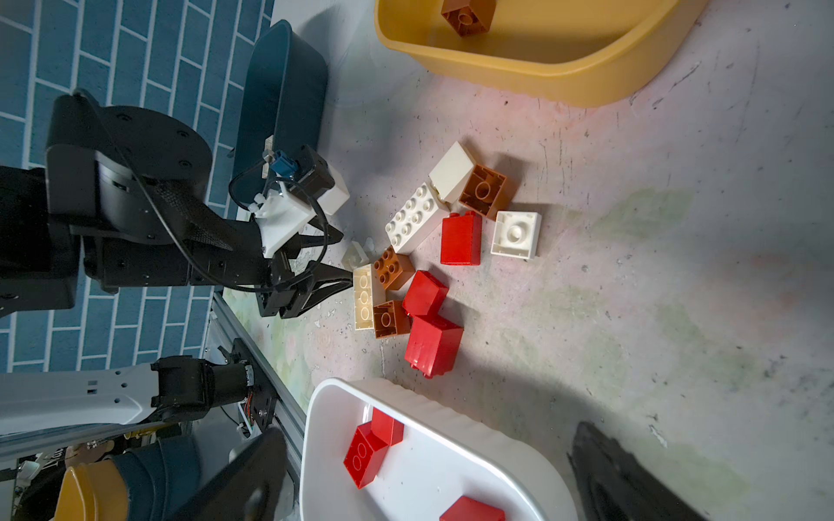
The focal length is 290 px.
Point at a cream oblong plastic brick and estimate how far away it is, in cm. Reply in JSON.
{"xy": [415, 221], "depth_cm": 28.5}
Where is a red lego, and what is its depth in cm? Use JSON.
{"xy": [435, 335], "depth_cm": 24.0}
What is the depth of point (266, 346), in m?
0.52
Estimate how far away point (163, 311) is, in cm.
66.6
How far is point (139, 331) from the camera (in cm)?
64.6
